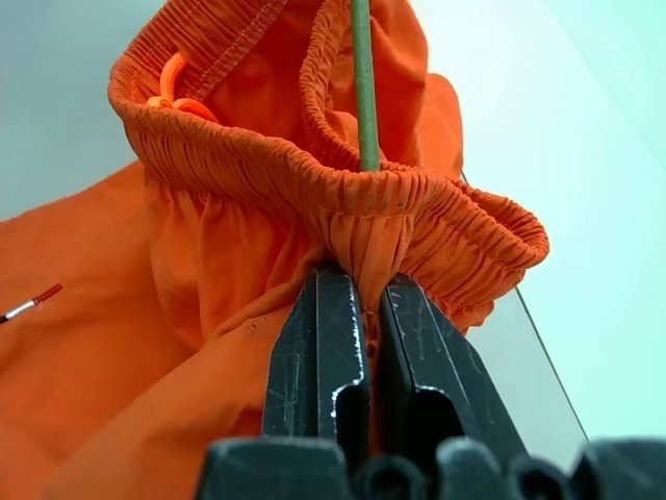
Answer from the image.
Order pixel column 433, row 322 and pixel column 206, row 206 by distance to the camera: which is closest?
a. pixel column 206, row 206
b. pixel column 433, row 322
b

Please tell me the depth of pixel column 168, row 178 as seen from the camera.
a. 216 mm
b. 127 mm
b

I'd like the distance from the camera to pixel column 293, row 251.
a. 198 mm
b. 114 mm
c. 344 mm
b

